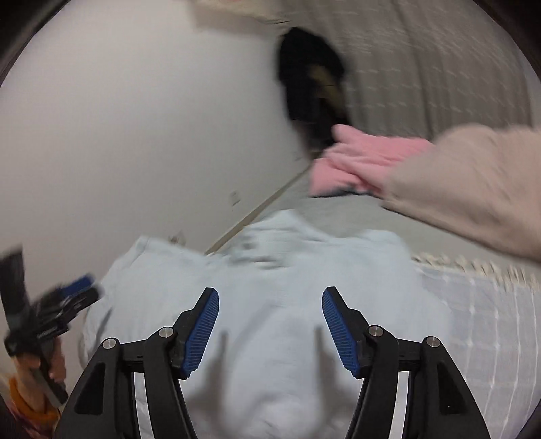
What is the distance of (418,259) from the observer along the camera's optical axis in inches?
15.62

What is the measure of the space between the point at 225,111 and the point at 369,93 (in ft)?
4.425

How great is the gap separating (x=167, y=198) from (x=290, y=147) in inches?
48.62

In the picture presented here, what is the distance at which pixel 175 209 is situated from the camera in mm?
1085

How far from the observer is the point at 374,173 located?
622 millimetres

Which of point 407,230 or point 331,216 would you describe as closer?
point 407,230

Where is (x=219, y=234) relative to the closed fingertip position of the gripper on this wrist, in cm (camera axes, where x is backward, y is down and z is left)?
(-122.2, -4.0, 33.2)

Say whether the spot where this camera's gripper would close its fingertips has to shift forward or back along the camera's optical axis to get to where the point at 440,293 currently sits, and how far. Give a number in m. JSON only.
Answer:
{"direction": "forward", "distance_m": 0.174}

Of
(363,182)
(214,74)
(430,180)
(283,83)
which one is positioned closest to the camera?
(430,180)

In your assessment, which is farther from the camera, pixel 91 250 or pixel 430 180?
pixel 91 250

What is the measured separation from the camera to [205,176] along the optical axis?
1.203 meters

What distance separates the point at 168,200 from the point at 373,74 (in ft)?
6.545

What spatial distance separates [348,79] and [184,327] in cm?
221.7

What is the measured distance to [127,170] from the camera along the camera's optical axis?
82.6 cm

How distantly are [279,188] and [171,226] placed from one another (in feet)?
3.265

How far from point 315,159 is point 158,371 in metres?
2.263

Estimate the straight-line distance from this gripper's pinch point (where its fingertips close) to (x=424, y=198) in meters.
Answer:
0.568

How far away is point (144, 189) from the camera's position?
925mm

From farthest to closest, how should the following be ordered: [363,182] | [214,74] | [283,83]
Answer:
[283,83] > [214,74] > [363,182]

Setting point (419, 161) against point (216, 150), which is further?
point (216, 150)

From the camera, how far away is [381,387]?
0.044 m

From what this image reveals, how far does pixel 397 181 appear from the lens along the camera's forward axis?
1.772ft

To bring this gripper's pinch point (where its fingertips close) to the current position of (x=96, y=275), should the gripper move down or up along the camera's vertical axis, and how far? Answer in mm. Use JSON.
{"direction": "down", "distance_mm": 163}

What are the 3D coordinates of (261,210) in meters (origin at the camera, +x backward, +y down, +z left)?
(-1.623, -0.196, 0.062)

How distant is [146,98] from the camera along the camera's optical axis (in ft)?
2.590

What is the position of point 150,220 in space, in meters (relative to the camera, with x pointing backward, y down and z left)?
(-0.979, -0.078, 0.629)

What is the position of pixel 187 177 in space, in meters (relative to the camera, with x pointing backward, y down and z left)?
(-1.113, -0.336, 0.474)
